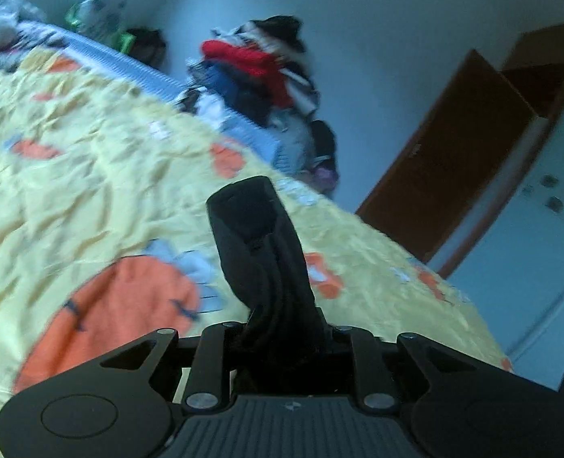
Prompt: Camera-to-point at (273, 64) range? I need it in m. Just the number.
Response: 1.63

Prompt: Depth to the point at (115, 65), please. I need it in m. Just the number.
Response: 0.91

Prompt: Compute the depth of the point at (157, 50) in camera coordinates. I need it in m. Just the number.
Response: 2.11

